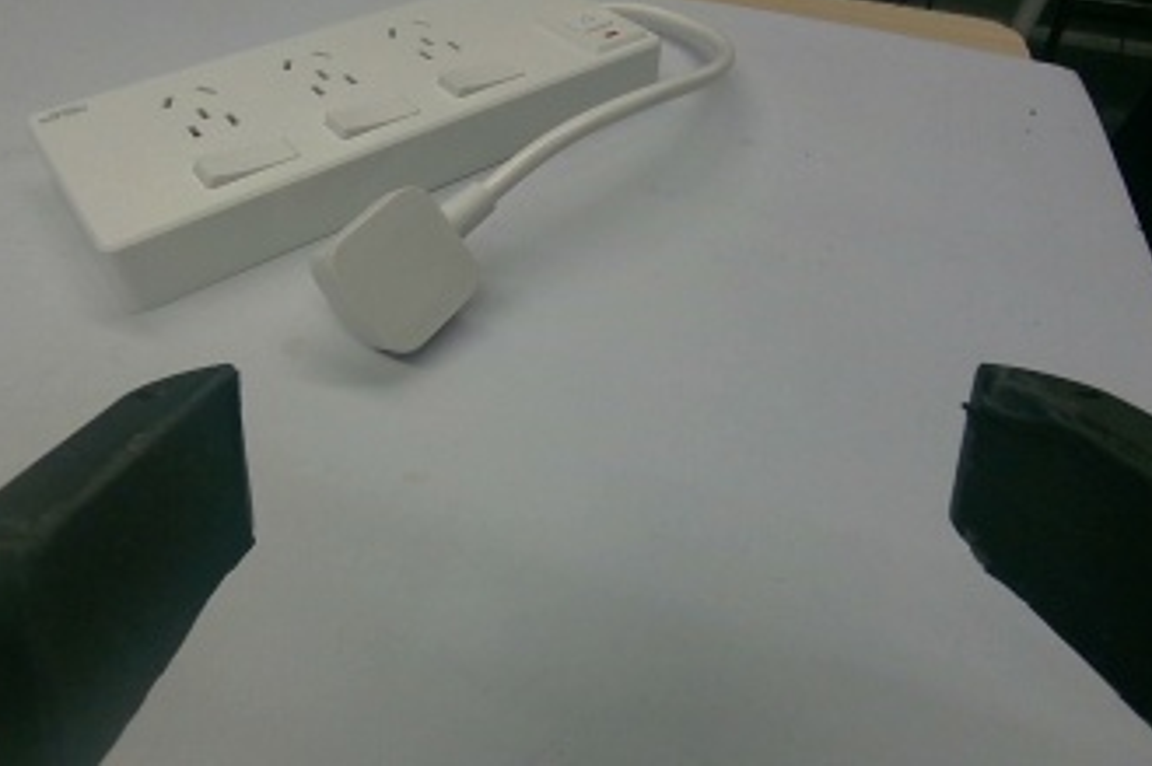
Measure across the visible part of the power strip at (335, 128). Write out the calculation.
Real size ≈ 20.6 cm
Edges: (79, 214), (637, 29)
Size in the image = √((637 - 79)² + (214 - 29)²) = 588 px
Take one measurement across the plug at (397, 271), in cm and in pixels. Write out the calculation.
Real size ≈ 3.6 cm
Edges: (352, 226), (446, 320)
Size in the image = √((446 - 352)² + (320 - 226)²) = 133 px
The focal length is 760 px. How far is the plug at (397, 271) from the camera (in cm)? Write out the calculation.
Depth = focal length · real size / size in the image = 760 · 3.6 / 133 = 20.6 cm
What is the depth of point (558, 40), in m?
0.292
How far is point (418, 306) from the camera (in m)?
0.203
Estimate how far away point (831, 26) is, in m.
0.363
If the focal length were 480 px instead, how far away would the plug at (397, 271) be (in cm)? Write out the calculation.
Depth = focal length · real size / size in the image = 480 · 3.6 / 133 = 13.0 cm
